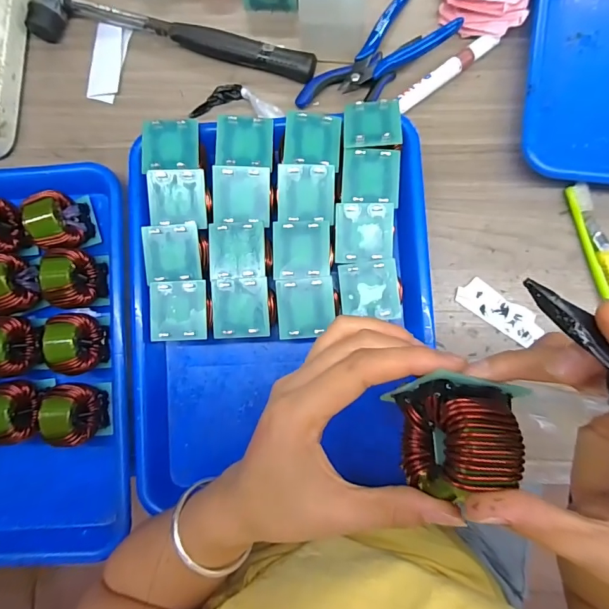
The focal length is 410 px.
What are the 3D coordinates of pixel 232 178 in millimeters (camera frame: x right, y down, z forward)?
(-57, -100, 323)

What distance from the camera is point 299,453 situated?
0.561 feet

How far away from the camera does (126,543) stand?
0.315 metres

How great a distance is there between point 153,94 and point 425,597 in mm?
462

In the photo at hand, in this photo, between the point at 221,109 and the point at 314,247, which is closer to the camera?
the point at 314,247

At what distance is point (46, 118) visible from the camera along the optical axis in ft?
1.290

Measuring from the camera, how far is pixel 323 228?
323mm

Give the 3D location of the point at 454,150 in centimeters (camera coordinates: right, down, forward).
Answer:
(13.6, -14.0, 37.2)

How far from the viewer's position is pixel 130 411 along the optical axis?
34.0cm

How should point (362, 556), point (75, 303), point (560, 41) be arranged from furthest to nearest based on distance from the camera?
point (560, 41)
point (75, 303)
point (362, 556)

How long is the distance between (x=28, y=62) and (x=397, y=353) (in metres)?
0.457

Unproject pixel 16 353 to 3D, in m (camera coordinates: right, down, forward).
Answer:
(-0.240, 0.041, 0.342)

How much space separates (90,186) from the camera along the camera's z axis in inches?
14.60

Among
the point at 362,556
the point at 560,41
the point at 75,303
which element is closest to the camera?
the point at 362,556

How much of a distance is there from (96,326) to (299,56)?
0.971ft

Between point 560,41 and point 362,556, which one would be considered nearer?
point 362,556

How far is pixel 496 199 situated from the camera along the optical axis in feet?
1.195

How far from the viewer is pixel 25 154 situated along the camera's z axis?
0.390 meters

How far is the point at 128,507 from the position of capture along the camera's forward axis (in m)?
0.335

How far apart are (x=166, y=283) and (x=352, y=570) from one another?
24.3 centimetres

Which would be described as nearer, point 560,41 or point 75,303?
point 75,303

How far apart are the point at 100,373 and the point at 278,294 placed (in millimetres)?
183

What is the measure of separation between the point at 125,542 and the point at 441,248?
13.89 inches
